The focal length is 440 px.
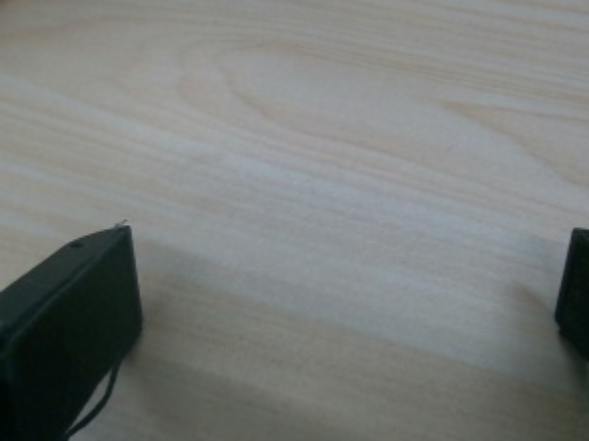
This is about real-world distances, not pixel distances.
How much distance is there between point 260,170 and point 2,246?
0.214ft

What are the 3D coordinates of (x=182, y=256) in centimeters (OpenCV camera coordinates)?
(-2.6, 0.8, 10.3)

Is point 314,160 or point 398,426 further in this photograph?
point 314,160

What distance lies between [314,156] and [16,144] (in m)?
0.082

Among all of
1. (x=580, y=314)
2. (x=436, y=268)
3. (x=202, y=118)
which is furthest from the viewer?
(x=202, y=118)

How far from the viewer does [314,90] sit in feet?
0.409

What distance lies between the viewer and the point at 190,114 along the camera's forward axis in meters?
0.123

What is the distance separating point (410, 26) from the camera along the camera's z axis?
13.6 centimetres

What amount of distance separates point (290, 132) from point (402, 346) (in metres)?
0.062

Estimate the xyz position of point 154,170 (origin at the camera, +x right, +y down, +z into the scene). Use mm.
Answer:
(-37, -13, 115)

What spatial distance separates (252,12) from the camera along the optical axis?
0.141 m

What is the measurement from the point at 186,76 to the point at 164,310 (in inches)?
2.77

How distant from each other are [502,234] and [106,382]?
94 mm

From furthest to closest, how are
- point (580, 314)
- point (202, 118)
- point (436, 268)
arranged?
1. point (202, 118)
2. point (436, 268)
3. point (580, 314)

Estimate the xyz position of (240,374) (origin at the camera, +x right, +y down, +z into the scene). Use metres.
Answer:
(-0.011, 0.032, 0.091)

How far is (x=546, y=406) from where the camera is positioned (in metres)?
0.085

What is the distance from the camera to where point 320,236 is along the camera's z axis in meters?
0.104

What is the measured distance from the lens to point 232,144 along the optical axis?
0.117 metres

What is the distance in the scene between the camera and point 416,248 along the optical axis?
102 mm

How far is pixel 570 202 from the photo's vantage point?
10.5cm

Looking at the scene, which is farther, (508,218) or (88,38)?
(88,38)

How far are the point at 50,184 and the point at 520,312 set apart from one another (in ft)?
0.388

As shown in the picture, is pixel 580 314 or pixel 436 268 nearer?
pixel 580 314
